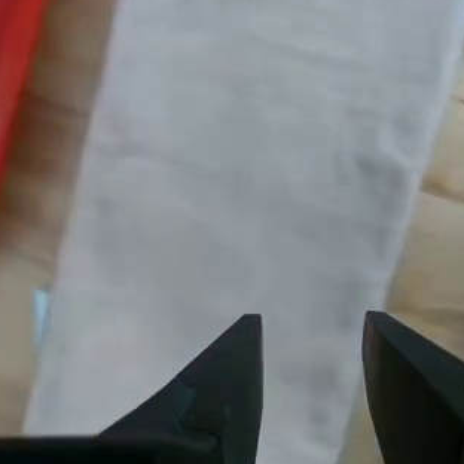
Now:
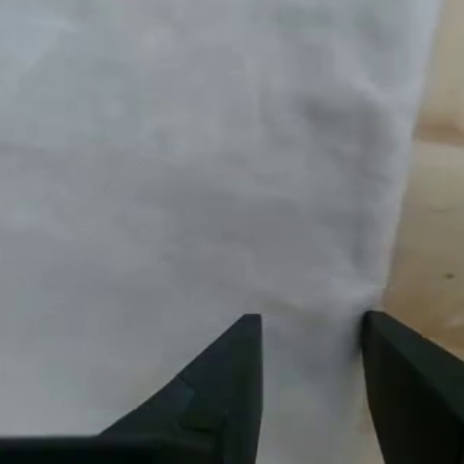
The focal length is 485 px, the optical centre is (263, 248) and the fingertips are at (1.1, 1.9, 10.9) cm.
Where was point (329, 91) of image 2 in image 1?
[373, 154]
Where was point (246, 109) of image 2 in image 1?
[325, 157]
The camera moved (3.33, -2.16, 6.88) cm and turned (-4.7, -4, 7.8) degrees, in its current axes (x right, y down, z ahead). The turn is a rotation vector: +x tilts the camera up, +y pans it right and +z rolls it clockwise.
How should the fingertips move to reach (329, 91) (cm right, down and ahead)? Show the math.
Match in image 1: (373, 154)
Lens distortion: small
With the camera's turn undone = (373, 154) rotated by (4.7, 4, -7.8) degrees = (395, 93)
Parallax in x = 395 - 329 = 66 px
Pixels from centre = 395 - 263 = 132 px
Depth = (focal length * move right - pixels from centre * move ahead) / parallax = (485 * 3.33 - 132 * 6.88) / 66 = (1615.05 - 908.16) / 66 = 706.89 / 66 = 10.7 cm
Right of the camera = (x - centre x) * depth / focal length = (329 - 263) * 10.7 / 485 = 1.5 cm
Down from the camera = (y - centre y) * depth / focal length = (91 - 248) * 10.7 / 485 = -3.5 cm
Offset = (right, down, depth) - fingertips = (1.5, -3.5, 10.7) - (1.1, 1.9, 10.9) = (0.4, -5.4, -0.2) cm
Between the fingers? no
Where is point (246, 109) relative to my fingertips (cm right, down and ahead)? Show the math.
Match in image 1: (325, 157)
Lens distortion: small
With the camera's turn undone = (325, 157) rotated by (4.7, 4, -7.8) degrees = (345, 104)
Parallax in x = 345 - 246 = 99 px
Pixels from centre = 345 - 263 = 82 px
Depth = (focal length * move right - pixels from centre * move ahead) / parallax = (485 * 3.33 - 82 * 6.88) / 99 = (1615.05 - 564.16) / 99 = 1050.89 / 99 = 10.6 cm
Right of the camera = (x - centre x) * depth / focal length = (246 - 263) * 10.6 / 485 = -0.4 cm
Down from the camera = (y - centre y) * depth / focal length = (109 - 248) * 10.6 / 485 = -3.0 cm
Offset = (right, down, depth) - fingertips = (-0.4, -3.0, 10.6) - (1.1, 1.9, 10.9) = (-1.5, -4.9, -0.3) cm
Between the fingers? no
